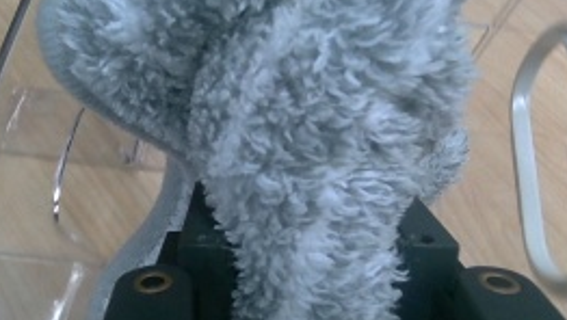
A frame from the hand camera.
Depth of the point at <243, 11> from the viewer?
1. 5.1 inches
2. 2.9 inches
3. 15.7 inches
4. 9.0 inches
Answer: 2. 2.9 inches
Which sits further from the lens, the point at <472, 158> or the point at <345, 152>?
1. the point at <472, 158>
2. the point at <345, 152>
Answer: 1. the point at <472, 158>
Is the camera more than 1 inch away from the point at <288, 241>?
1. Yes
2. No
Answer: 1. Yes
